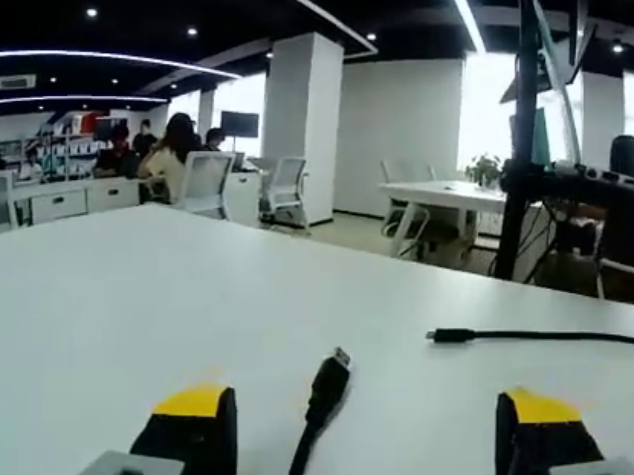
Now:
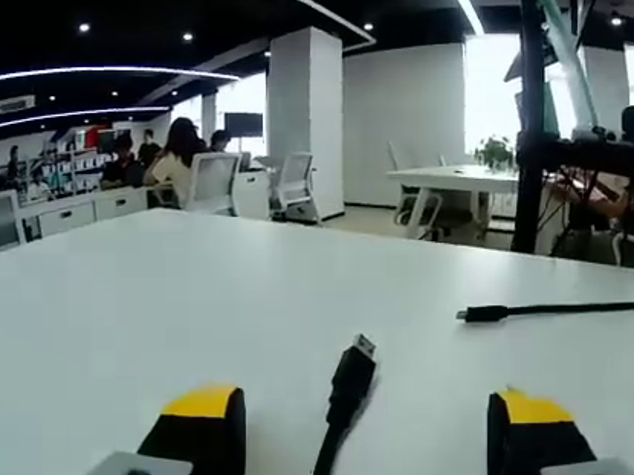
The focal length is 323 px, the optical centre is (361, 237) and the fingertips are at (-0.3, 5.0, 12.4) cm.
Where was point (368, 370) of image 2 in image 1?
[343, 378]
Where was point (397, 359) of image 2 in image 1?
[371, 371]
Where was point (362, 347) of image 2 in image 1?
[339, 358]
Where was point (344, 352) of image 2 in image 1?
[323, 361]
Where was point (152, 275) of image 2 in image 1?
[148, 275]
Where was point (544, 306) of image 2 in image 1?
[514, 331]
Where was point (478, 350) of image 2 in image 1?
[446, 368]
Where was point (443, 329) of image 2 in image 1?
[414, 346]
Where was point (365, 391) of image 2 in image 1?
[339, 397]
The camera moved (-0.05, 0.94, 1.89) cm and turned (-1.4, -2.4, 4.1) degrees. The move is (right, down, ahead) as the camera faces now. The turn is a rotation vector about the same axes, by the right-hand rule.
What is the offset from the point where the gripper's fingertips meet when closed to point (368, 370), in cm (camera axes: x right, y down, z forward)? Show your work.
Same point in image 1: (343, 378)
Lens distortion: small
With the camera's turn undone = (343, 378) rotated by (1.4, 2.4, -4.1) degrees = (366, 369)
Disparity in x = 366 - 368 = -2 px, too small to triangulate
Estimated depth ≈ 14.1 cm
Right of the camera ≈ 0.4 cm
Down from the camera ≈ 6.2 cm
From the fingertips = (right, down, depth) - fingertips = (0.4, 6.2, 14.1) - (-0.3, 5.0, 12.4) = (0.7, 1.2, 1.7) cm
Between the fingers? no
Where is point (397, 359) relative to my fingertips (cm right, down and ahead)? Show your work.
Same point in image 1: (371, 371)
Lens distortion: small
With the camera's turn undone = (371, 371) rotated by (1.4, 2.4, -4.1) degrees = (394, 361)
Disparity in x = 394 - 397 = -3 px, too small to triangulate
Estimated depth ≈ 16.8 cm
Right of the camera ≈ 2.0 cm
Down from the camera ≈ 6.7 cm
From the fingertips = (right, down, depth) - fingertips = (2.0, 6.7, 16.8) - (-0.3, 5.0, 12.4) = (2.3, 1.7, 4.4) cm
Between the fingers? no
